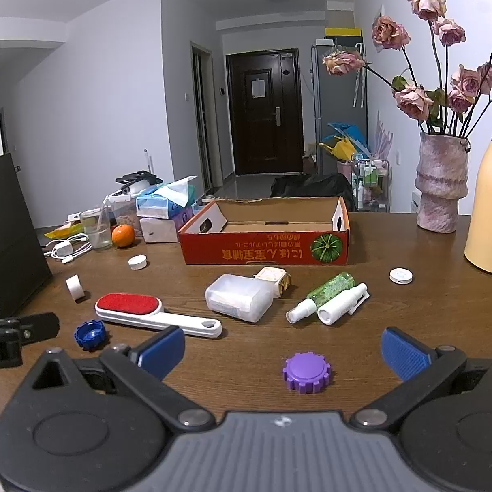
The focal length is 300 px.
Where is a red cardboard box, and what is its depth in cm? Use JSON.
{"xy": [265, 249], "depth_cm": 55.4}
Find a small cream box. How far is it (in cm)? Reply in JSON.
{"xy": [272, 278], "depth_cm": 46.6}
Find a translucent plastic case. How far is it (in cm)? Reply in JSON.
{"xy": [241, 298], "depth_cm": 41.8}
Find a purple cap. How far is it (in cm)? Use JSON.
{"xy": [306, 371], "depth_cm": 31.4}
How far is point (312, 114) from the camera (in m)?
4.407
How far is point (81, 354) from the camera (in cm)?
35.6
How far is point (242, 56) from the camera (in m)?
4.012
